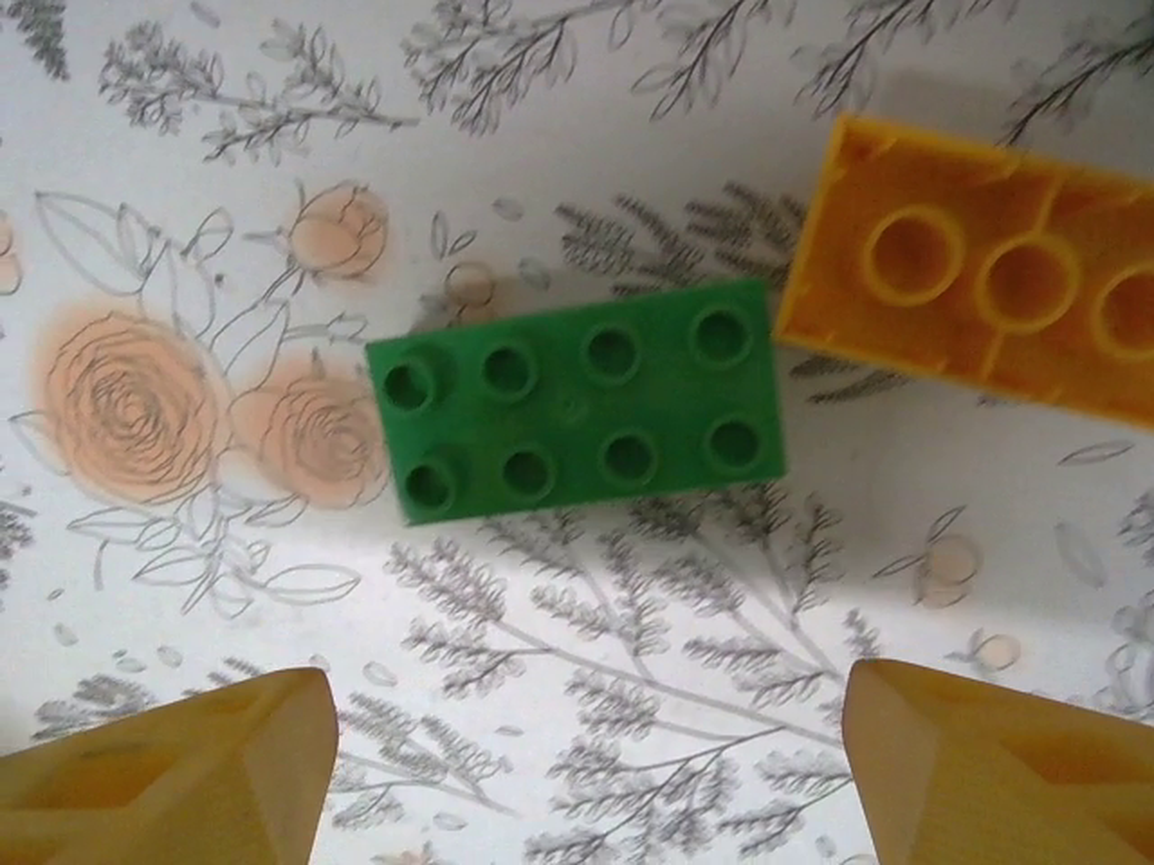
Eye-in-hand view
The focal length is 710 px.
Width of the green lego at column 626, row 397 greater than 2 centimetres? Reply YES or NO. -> YES.
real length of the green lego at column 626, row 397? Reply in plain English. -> 6.2 centimetres or so.
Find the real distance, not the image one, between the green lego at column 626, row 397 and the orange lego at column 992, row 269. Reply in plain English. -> Around 5.6 centimetres, point to point.
